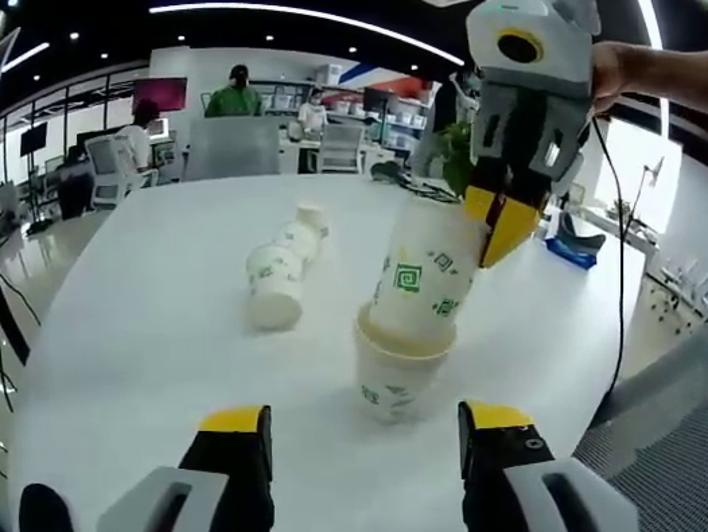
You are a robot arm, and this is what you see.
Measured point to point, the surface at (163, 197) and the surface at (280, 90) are 436.5 centimeters apart.
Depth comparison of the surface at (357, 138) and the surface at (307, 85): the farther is the surface at (307, 85).
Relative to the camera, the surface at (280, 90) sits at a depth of 405.7 centimeters.
